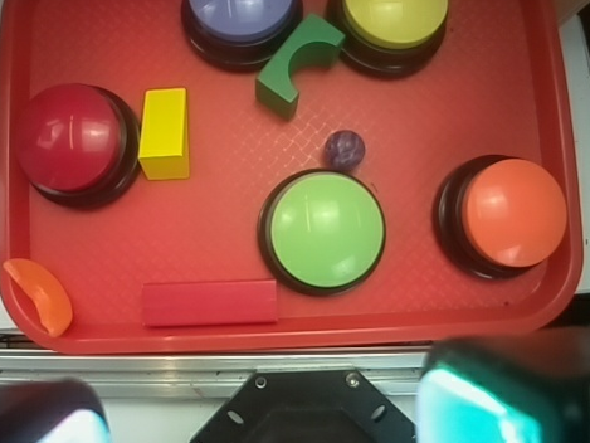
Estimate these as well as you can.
Give an estimate of the distance between the long red bar seen at column 209, row 303 and the green arch seen at column 297, row 63. Answer in a sentence. -> The real-world distance between the long red bar seen at column 209, row 303 and the green arch seen at column 297, row 63 is approximately 17.5 cm.
Range to the spot at column 513, row 261? Answer in a sentence. -> From where the picture was taken, the spot at column 513, row 261 is about 27.0 cm away.
How far off is the red tray seen at column 25, row 100 from whoever took this picture? Answer in a sentence. -> Seen from the camera, the red tray seen at column 25, row 100 lies at a depth of 29.1 cm.
What's the camera depth reading for the green arch seen at column 297, row 63? Answer in a sentence. -> The camera depth at the green arch seen at column 297, row 63 is 29.3 cm.
Quick one: depth of the long red bar seen at column 209, row 303? Answer in a sentence. -> The depth of the long red bar seen at column 209, row 303 is 27.0 cm.
What's the length of the vector from the spot at column 513, row 261 to the yellow wedge seen at column 165, row 132? Answer in a sentence. -> The spot at column 513, row 261 and the yellow wedge seen at column 165, row 132 sit about 24.3 cm from each other.
